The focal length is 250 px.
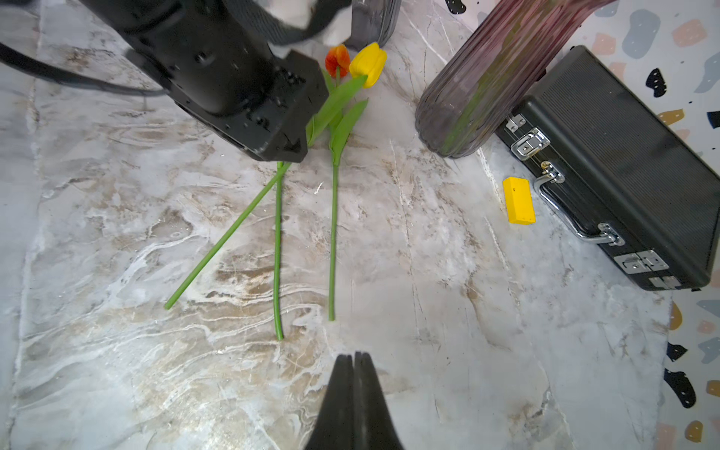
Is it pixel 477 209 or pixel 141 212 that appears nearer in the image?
pixel 141 212

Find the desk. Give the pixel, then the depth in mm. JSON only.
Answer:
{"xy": [428, 311], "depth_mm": 283}

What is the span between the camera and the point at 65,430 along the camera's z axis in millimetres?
194

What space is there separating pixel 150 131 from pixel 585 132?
52.2cm

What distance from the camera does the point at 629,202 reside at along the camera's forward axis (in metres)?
0.304

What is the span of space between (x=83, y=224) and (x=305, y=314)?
0.720 ft

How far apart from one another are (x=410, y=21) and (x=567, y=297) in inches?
17.64

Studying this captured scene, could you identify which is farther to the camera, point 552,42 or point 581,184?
point 581,184

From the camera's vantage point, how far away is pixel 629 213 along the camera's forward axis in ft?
1.001

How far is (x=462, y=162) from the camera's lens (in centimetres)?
35.3

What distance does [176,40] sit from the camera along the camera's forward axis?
113mm

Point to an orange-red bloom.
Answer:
(337, 58)

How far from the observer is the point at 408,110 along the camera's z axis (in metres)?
0.359

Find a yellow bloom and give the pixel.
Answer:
(368, 62)

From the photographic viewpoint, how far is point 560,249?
0.349 metres

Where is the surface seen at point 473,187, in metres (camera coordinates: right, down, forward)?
(0.162, -0.046, 0.345)

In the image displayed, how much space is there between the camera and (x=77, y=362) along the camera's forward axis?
20.6 centimetres

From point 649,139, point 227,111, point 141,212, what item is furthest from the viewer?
point 649,139

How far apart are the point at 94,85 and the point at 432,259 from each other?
1.363 feet

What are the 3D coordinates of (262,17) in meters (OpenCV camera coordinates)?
(-0.042, -0.087, 0.114)
